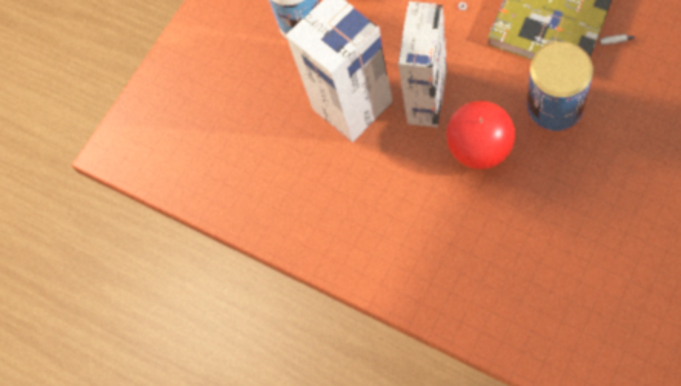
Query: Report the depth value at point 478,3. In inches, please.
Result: Looks like 52.2 inches.
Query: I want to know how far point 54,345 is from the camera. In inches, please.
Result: Its depth is about 84.4 inches.
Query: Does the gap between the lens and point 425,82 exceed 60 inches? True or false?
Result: false
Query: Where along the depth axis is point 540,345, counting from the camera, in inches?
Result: Somewhere near 45.7 inches.
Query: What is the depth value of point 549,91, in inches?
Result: Looks like 45.3 inches.
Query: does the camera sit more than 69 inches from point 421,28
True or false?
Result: false
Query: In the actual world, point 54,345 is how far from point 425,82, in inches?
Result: 50.2 inches
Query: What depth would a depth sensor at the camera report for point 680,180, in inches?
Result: 47.4 inches, roughly.
